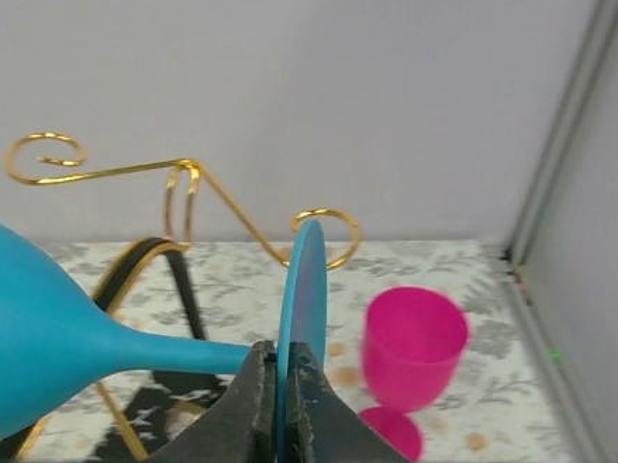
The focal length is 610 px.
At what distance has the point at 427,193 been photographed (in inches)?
31.03

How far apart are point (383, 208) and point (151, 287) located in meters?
0.31

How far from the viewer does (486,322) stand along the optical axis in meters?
0.71

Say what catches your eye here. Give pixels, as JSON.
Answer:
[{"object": "pink glass", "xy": [413, 344]}]

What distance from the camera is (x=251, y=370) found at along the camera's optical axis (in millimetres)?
117

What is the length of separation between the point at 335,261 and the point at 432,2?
0.981 feet

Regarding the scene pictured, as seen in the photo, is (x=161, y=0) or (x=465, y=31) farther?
(x=465, y=31)

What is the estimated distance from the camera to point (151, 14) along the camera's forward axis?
24.36 inches

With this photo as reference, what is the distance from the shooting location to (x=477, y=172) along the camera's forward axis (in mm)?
773

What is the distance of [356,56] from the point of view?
0.67 m

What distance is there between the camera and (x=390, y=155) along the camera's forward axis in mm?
746

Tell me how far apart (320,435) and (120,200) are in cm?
71.5

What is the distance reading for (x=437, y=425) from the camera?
1.951ft

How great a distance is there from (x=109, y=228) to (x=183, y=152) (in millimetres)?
155

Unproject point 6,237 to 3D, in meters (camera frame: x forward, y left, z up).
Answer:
(0.164, 0.083, -0.002)

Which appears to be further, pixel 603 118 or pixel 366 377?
pixel 603 118

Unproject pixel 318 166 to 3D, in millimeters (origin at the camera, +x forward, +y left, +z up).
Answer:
(747, -11, 77)

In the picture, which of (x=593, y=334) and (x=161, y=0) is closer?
(x=161, y=0)
